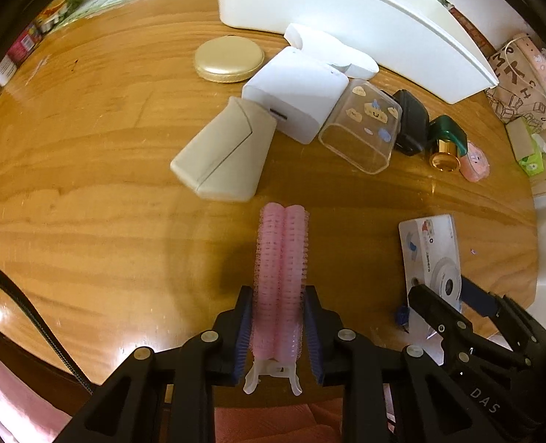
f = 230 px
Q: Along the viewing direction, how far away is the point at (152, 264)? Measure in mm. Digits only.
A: 118
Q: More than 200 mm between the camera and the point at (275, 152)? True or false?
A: false
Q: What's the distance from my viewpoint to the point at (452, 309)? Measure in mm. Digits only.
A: 94
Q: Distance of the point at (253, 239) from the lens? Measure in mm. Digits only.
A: 131
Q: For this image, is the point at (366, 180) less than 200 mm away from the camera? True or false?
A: true
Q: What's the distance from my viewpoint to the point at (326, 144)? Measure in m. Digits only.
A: 0.147
